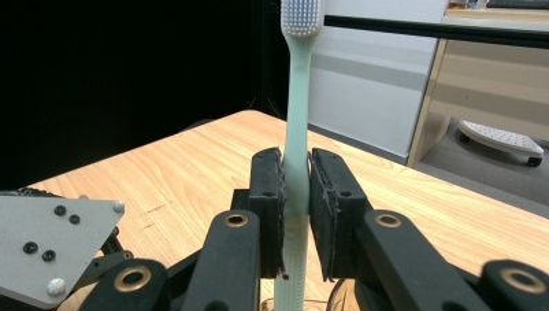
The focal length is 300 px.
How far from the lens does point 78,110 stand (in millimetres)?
1169

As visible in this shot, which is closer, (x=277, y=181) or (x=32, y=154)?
(x=277, y=181)

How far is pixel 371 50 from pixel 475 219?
1.269 metres

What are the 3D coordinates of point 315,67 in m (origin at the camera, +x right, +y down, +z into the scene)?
(0.226, -0.487, 1.654)

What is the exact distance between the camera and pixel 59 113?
1.126 meters

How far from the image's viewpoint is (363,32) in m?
1.420

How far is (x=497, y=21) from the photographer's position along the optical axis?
39.07 inches

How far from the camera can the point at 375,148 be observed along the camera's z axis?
62.54 inches

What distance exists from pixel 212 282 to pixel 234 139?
1.410 ft

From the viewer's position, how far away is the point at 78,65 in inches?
43.47

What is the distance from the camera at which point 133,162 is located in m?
0.408

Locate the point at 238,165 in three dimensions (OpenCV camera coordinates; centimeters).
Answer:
(-4.9, 1.3, 40.9)

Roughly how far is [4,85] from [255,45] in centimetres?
99.5

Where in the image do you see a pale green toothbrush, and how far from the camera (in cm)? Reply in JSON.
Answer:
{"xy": [296, 128], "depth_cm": 10.1}

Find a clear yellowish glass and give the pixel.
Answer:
[308,310]

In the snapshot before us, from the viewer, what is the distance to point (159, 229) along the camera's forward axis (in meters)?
0.297

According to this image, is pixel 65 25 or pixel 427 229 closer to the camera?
pixel 427 229

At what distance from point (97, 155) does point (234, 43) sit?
2.800 feet

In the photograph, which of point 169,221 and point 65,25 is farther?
point 65,25
